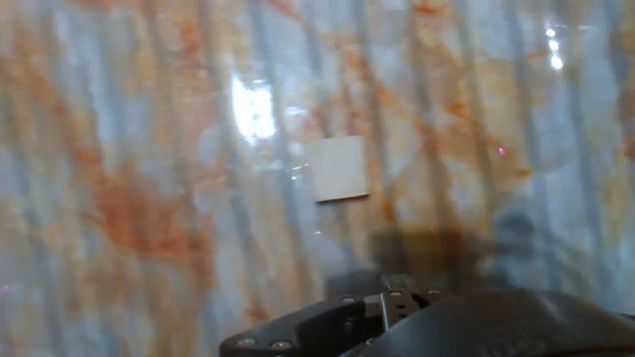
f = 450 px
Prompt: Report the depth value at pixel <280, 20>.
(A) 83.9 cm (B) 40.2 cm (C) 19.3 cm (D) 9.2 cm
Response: B

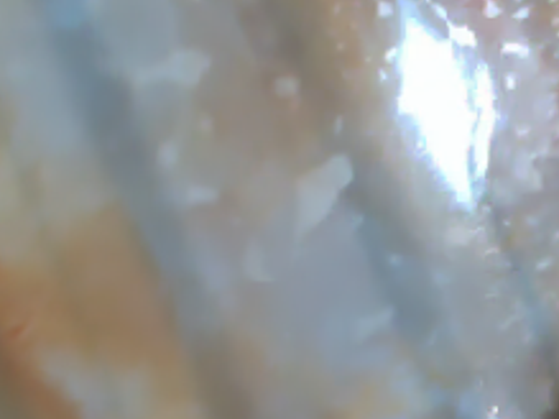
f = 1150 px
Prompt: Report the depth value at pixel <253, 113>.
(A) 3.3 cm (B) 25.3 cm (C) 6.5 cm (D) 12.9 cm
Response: B

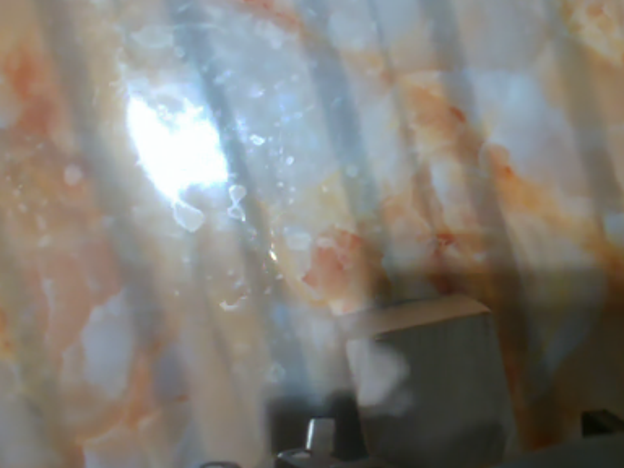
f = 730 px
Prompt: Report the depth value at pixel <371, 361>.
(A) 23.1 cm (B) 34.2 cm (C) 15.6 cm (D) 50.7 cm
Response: A

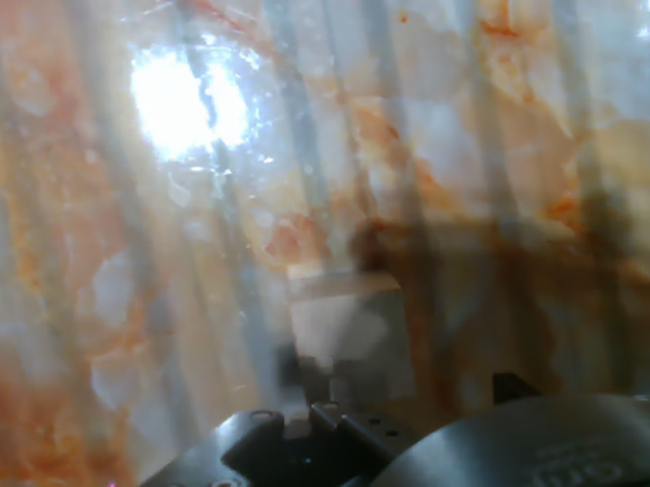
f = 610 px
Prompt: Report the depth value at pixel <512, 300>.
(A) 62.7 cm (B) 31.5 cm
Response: B

